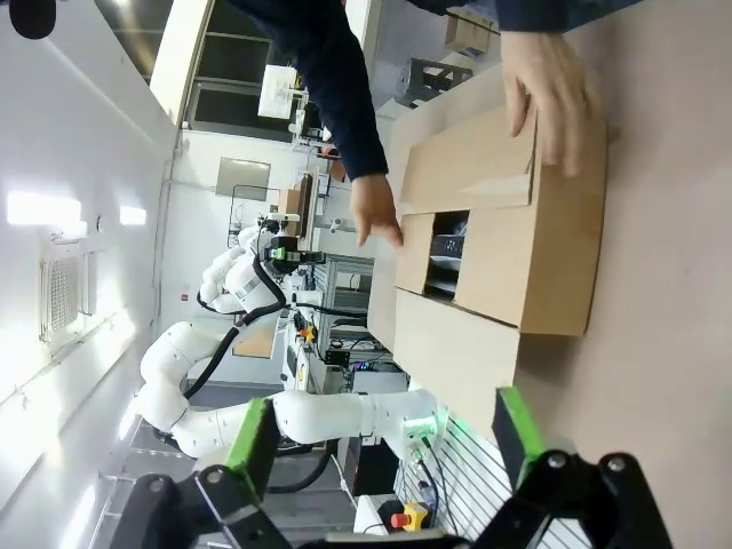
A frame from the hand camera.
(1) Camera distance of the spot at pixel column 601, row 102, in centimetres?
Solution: 39cm
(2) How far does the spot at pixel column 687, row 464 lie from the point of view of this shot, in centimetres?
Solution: 26cm
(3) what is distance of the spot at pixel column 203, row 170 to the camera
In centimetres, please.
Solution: 483cm
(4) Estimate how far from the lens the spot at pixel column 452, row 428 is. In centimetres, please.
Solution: 90cm
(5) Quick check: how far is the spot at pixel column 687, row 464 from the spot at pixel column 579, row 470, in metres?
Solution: 0.31m
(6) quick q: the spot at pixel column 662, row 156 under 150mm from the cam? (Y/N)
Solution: N
